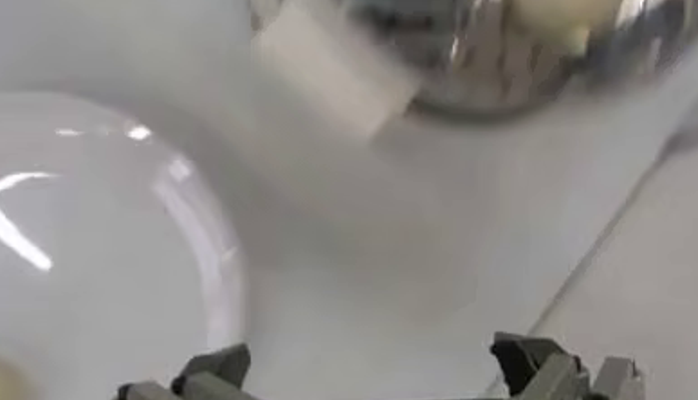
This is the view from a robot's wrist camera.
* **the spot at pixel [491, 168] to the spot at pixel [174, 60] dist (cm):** 30.2
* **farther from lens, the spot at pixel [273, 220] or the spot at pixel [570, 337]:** spot at pixel [570, 337]
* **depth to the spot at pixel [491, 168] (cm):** 56.7
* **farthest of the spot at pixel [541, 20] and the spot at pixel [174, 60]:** spot at pixel [174, 60]
